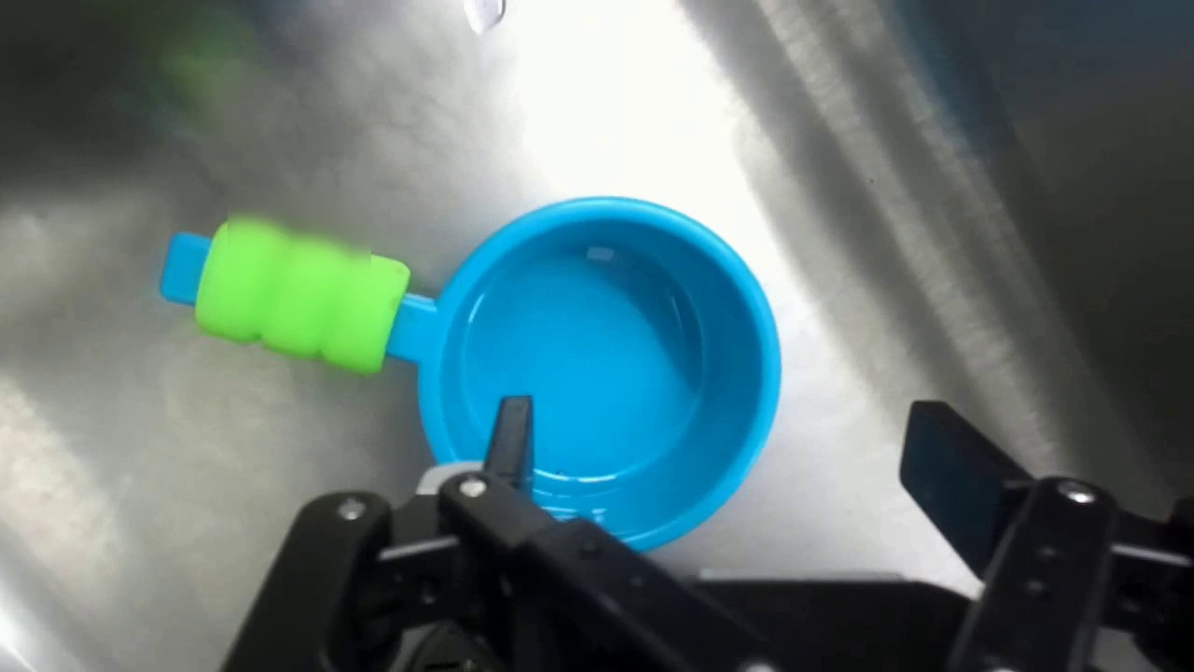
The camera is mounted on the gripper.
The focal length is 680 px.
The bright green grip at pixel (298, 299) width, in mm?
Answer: approx. 35 mm
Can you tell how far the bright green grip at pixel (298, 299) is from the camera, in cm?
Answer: approx. 18.9 cm
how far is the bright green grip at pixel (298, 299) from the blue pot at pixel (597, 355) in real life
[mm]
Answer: approx. 102 mm
